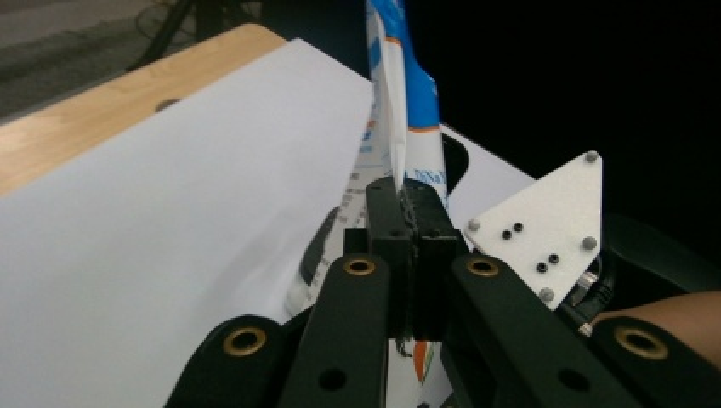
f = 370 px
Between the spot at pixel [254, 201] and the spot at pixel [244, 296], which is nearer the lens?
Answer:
The spot at pixel [244, 296]
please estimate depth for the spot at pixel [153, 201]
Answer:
33.3 centimetres
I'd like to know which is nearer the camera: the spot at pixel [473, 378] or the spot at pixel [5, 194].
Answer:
The spot at pixel [473, 378]
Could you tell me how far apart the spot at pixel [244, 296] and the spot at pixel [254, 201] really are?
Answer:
10.1 centimetres
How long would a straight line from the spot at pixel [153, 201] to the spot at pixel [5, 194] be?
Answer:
10.5 centimetres
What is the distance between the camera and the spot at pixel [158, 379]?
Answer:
25.3 centimetres
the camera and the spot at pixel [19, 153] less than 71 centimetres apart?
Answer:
Yes
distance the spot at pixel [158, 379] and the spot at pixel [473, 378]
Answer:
25.8 centimetres
